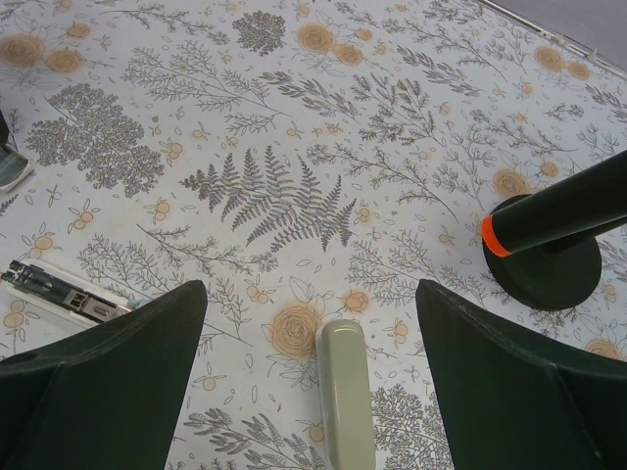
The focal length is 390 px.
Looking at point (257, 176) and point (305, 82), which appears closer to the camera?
point (257, 176)

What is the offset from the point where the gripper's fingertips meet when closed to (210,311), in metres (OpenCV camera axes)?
(-0.081, 0.038, 0.155)

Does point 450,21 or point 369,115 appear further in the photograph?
point 450,21

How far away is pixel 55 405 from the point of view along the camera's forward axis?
0.209 feet

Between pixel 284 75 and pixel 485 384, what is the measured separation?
1.223 ft

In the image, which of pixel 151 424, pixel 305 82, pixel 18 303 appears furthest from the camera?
pixel 305 82

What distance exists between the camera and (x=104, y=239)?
0.311 meters

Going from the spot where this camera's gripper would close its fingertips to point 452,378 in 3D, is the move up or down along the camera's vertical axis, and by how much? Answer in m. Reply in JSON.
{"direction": "down", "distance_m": 0.022}

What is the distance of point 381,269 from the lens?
1.114ft

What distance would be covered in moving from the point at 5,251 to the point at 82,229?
5.7 centimetres

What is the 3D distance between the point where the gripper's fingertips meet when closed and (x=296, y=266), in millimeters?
180

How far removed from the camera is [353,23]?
0.435 m

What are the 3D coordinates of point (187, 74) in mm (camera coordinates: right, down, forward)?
(-124, -162, 377)

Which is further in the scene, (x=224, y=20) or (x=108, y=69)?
(x=224, y=20)

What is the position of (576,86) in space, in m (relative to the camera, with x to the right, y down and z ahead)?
(0.317, -0.184, 0.459)

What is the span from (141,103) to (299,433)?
320mm

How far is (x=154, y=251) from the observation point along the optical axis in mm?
314

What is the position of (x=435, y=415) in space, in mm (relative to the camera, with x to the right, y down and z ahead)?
(97, 141, 305)

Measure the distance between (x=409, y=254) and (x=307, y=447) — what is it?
181 millimetres

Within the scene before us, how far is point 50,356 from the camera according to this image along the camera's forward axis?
0.075 m

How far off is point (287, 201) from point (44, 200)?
0.659 ft

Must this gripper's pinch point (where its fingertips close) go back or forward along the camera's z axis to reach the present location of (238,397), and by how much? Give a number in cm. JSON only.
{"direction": "forward", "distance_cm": 13.8}

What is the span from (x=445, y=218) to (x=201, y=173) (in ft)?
0.757

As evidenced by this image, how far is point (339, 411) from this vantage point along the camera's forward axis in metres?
0.255

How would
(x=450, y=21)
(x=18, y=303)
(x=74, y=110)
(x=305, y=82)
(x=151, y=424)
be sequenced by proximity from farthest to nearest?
(x=450, y=21) → (x=305, y=82) → (x=74, y=110) → (x=18, y=303) → (x=151, y=424)

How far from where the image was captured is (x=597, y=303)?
36.2cm

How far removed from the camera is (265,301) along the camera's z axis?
0.314m
